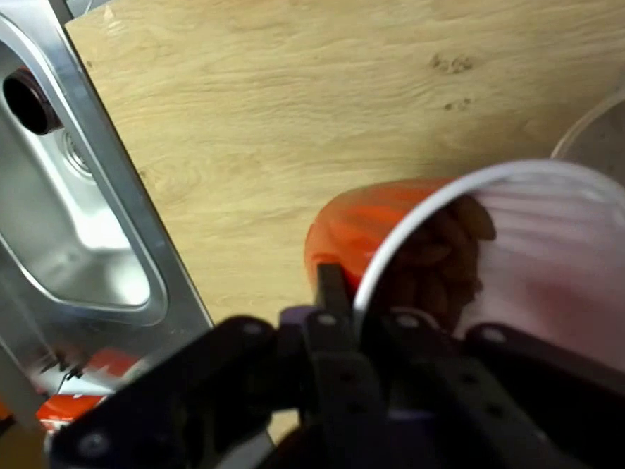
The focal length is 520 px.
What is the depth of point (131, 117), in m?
0.51
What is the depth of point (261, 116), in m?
0.43
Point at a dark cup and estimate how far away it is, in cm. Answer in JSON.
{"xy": [29, 104], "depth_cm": 72.8}
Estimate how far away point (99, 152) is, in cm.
58.7
